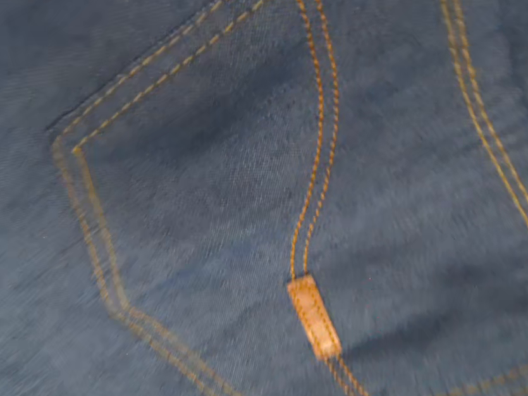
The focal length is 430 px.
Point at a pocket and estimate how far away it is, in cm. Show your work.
Location: (312, 171)
Endpoints: (92, 261), (523, 104)
Span in the image = √((523 - 92)² + (261 - 104)²) = 459 px
True span ≈ 14.6 cm
Distance from the camera = focal length × true span / span in the image = 430 × 14.6 / 459 = 13.7 cm
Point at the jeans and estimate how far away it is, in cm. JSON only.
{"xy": [363, 155], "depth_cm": 13.5}
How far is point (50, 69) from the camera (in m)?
0.15
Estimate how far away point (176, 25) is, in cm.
13.7
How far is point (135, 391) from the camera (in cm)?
17.5
